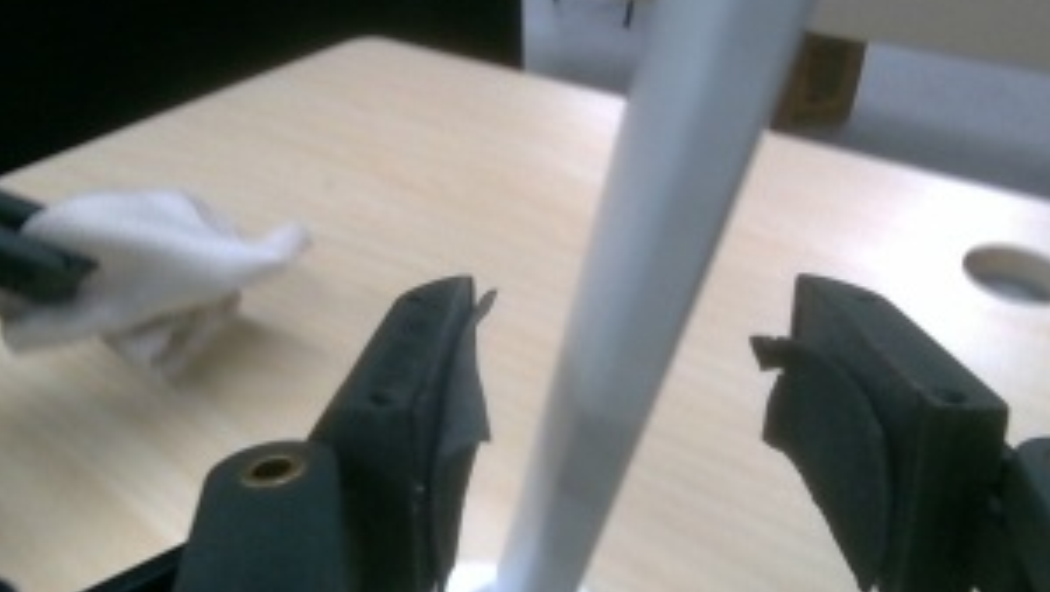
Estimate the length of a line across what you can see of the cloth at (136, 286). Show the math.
True size ≈ 6.7 cm
Endpoints: (127, 357), (150, 190)
Apparent size = √((150 - 127)² + (357 - 190)²) = 169 px
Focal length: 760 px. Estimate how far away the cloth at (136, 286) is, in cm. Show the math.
Distance = focal length · true size / apparent size = 760 · 6.7 / 169 = 30.1 cm
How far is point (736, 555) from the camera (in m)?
0.254
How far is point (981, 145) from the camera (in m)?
1.892
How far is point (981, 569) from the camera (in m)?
0.069
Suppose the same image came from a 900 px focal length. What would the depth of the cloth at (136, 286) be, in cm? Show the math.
Distance = focal length · true size / apparent size = 900 · 6.7 / 169 = 35.7 cm
